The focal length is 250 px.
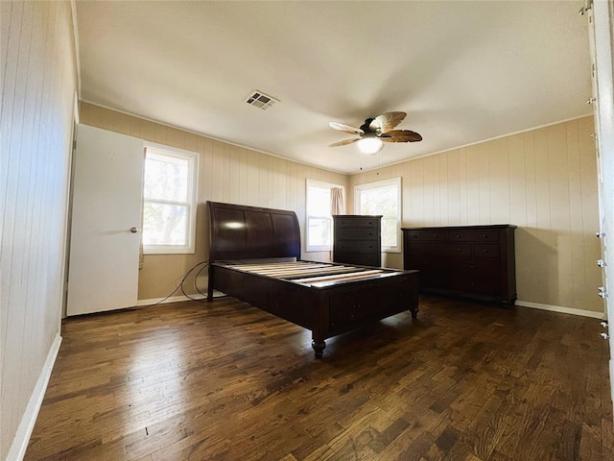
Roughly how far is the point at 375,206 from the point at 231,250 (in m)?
3.17

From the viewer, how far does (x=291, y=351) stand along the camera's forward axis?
1.97m

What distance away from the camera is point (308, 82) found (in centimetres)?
248

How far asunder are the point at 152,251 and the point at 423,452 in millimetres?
3506

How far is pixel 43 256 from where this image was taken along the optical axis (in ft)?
4.48

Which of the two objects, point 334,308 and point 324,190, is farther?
point 324,190

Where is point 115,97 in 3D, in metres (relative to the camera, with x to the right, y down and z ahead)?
(-2.19, -1.52, 2.84)

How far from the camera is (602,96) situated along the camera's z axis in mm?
702

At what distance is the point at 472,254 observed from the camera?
11.5 ft

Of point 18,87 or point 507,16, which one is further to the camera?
point 507,16

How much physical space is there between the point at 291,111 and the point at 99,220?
100 inches

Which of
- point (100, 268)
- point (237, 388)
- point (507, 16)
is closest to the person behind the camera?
point (237, 388)

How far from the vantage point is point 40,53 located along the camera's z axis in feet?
3.47

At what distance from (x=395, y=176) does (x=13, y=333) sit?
512 centimetres

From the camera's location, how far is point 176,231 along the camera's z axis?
360 centimetres

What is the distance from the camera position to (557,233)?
319 cm

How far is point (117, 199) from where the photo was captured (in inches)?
114

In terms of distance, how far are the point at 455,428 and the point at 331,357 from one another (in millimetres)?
870

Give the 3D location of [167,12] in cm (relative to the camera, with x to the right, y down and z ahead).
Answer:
(-99, -155, 177)

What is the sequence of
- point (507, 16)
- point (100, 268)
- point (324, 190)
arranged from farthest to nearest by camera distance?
point (324, 190) → point (100, 268) → point (507, 16)

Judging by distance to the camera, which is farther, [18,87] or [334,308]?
[334,308]

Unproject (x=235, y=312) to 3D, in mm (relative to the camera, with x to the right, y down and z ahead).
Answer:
(-874, 1003, 3035)

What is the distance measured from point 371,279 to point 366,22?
79.9 inches
